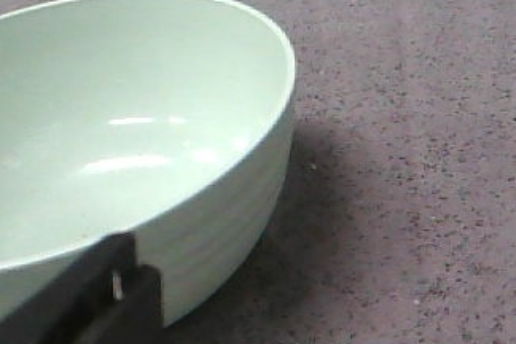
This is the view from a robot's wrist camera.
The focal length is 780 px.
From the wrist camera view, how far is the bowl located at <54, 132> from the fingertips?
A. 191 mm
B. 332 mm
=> B
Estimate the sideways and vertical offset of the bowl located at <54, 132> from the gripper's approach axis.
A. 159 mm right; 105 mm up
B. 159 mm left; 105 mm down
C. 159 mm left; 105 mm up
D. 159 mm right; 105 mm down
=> B
